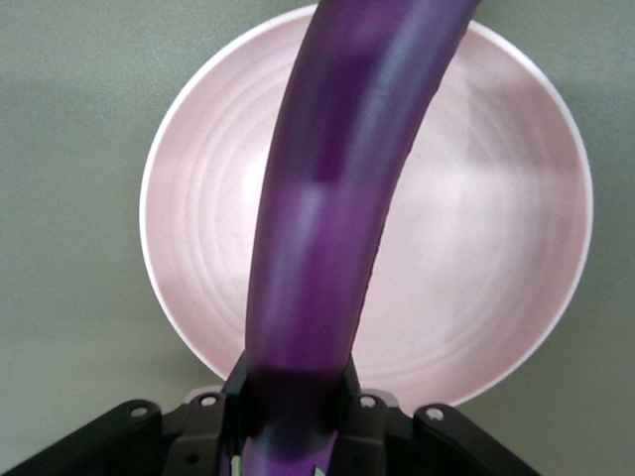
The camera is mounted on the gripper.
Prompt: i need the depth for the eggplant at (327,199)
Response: around 0.10 m

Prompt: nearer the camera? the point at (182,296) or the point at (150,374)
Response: the point at (182,296)

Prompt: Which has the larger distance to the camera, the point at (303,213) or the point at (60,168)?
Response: the point at (60,168)

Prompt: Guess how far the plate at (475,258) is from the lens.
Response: around 0.19 m

